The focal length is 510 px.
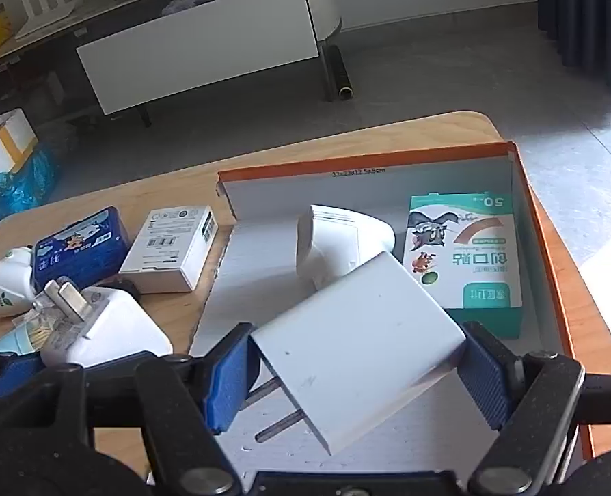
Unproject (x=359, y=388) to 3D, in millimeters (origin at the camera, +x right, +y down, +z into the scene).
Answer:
(12, 33, 116)

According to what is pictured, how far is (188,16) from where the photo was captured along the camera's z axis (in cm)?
108.1

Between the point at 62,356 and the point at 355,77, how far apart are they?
4.569 feet

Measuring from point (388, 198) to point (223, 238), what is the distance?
0.135 m

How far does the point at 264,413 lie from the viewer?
0.276 meters

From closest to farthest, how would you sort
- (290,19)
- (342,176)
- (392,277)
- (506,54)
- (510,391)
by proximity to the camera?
(510,391) < (392,277) < (342,176) < (290,19) < (506,54)

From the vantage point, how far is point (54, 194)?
137.1 centimetres

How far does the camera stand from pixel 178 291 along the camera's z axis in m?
0.368

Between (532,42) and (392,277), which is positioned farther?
(532,42)

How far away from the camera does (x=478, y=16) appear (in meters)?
1.469

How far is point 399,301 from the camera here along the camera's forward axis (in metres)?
0.127

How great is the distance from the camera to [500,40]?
55.70 inches

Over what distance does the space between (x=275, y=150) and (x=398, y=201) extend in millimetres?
167

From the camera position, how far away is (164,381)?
3.51 inches

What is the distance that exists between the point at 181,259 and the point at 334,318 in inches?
9.92

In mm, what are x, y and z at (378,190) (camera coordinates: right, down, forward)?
(52, -41, 365)

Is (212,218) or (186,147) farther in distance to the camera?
(186,147)

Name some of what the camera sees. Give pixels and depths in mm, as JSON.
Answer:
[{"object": "larger white plug block", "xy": [363, 348], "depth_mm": 121}]
